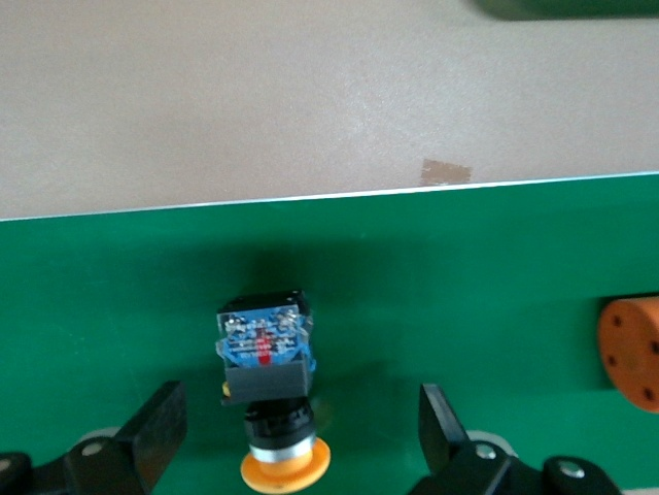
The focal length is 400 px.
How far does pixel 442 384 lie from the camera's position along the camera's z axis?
0.18 metres

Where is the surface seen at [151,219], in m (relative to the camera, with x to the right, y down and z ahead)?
(-0.079, -0.013, 0.175)

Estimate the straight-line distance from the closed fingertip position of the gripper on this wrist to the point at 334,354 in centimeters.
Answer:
2.4

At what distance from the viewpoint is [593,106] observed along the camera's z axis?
23.1 centimetres

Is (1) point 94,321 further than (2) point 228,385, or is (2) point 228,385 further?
(1) point 94,321

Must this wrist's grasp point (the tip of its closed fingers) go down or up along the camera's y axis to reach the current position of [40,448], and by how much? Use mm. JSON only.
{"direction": "down", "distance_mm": 35}

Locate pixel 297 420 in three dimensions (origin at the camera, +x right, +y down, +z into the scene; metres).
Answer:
(-0.014, 0.069, 0.161)

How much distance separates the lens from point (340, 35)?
0.23 metres

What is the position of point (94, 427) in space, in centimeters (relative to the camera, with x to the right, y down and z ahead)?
(-11.2, 8.4, 18.6)

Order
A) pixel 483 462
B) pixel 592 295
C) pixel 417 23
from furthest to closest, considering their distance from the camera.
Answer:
pixel 417 23 → pixel 592 295 → pixel 483 462

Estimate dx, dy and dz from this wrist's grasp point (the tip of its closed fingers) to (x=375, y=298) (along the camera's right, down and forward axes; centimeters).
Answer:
(3.0, -3.8, 1.4)

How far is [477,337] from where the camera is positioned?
179 mm

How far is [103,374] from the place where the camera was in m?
0.18

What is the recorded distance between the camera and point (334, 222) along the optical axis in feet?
0.57

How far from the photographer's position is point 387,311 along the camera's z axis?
178mm

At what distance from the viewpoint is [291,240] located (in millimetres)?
175

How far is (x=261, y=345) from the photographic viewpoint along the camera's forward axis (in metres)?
0.15

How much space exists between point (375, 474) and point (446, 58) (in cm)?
22.6

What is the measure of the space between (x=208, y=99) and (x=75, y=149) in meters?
0.09

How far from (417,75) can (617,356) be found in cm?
17.5

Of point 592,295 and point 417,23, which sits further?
point 417,23

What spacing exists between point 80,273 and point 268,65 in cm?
15.1

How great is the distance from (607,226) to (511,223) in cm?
4.2

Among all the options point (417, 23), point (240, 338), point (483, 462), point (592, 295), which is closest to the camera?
point (483, 462)

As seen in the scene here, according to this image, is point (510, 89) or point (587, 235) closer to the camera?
point (587, 235)

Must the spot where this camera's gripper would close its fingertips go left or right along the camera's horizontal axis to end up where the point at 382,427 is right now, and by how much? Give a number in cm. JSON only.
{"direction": "right", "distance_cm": 3.4}

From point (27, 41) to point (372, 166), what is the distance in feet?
0.71
